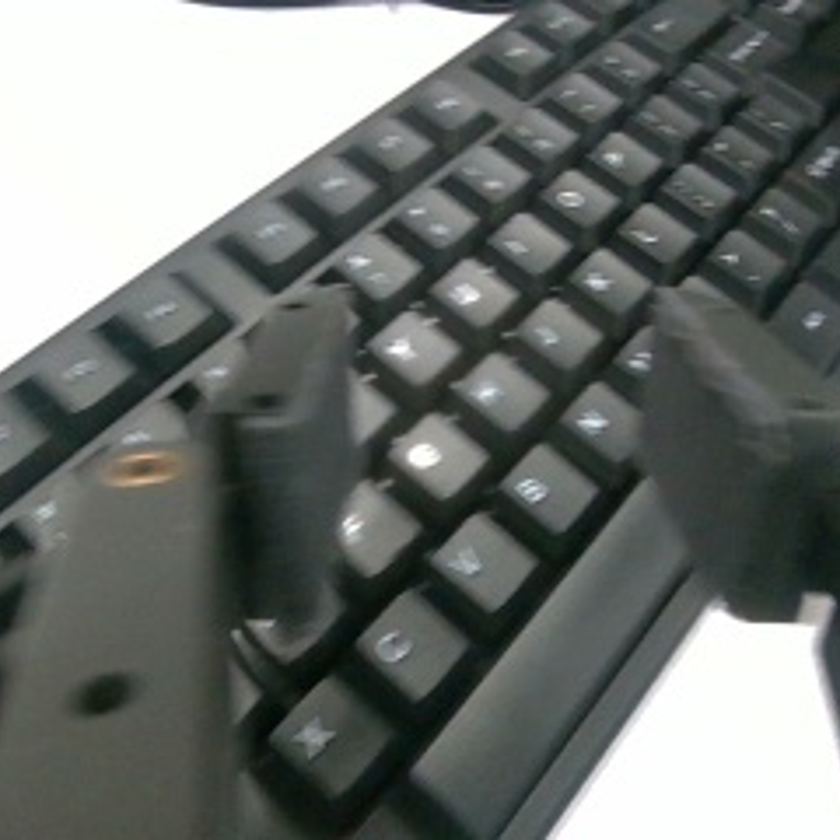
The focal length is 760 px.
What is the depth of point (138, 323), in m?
0.147
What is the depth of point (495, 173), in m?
0.173
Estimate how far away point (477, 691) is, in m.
0.124
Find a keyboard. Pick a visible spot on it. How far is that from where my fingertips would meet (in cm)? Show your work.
Where the fingertips would meet: pixel (482, 387), depth ≈ 10.8 cm
Keyboard: pixel (754, 152), depth ≈ 18.7 cm
Ahead = object depth - fingertip depth = 18.7 - 10.8 = 7.9 cm
Right of the fingertips ≈ 7.1 cm
Down from the fingertips ≈ -6.2 cm
Total distance = √(ahead² + right² + down²) = √(7.9² + 7.1² + (-6.2)²) = 12.3 cm
